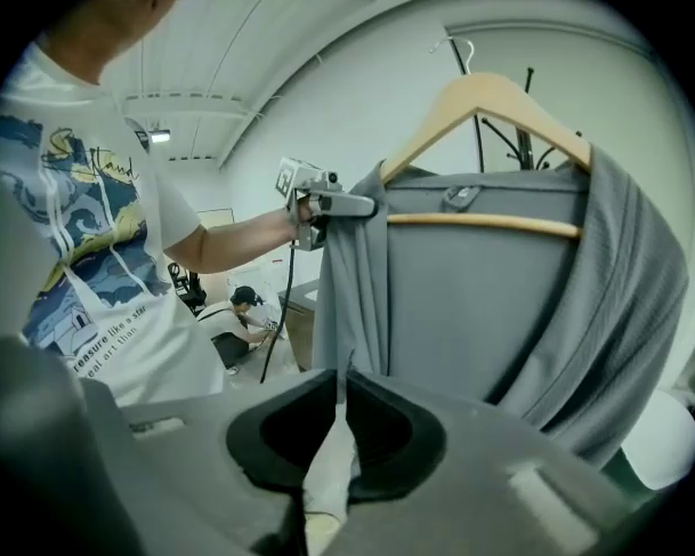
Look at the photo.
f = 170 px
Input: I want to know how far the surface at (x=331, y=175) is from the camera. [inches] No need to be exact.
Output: ~11 in
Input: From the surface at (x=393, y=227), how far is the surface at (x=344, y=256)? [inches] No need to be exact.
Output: ~3 in
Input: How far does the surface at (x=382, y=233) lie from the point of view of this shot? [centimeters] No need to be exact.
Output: ~22 cm
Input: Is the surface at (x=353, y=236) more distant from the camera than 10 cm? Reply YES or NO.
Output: YES
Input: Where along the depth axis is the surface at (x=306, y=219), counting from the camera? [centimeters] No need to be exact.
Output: ~27 cm
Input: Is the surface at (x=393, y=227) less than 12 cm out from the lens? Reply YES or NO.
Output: NO
